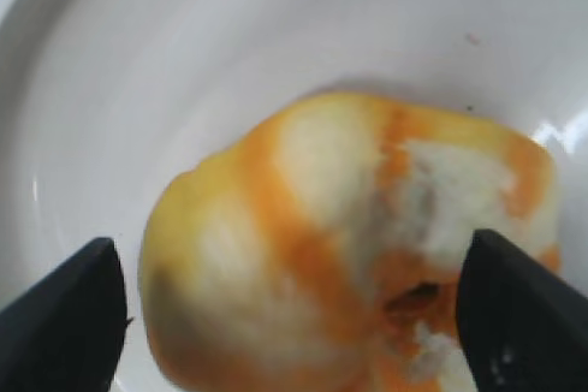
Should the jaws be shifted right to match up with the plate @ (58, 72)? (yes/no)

no

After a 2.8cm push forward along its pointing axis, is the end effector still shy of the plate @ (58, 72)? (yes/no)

yes

